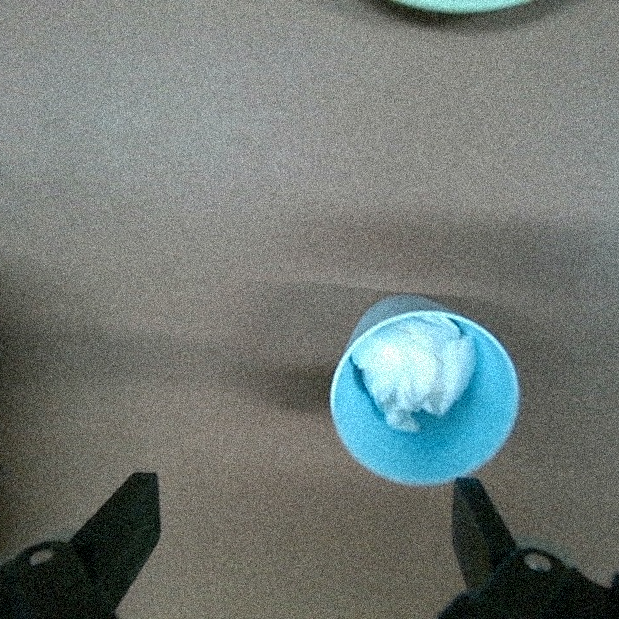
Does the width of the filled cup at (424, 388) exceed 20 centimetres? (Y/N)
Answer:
N.
